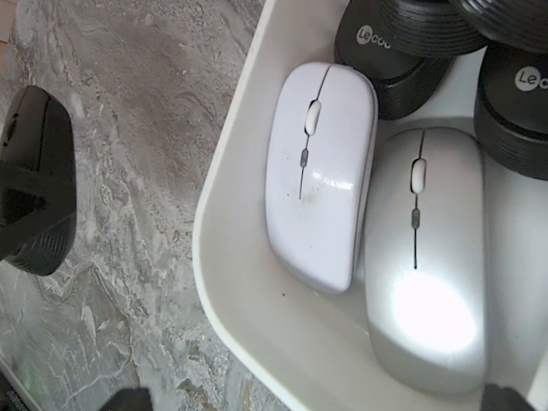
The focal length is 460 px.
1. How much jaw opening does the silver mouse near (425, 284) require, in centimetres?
5.5 cm.
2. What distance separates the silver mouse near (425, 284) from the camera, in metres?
0.203 m.
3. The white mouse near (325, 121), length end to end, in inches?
4.2 in.
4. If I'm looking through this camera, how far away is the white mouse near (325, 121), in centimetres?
21.9 cm.
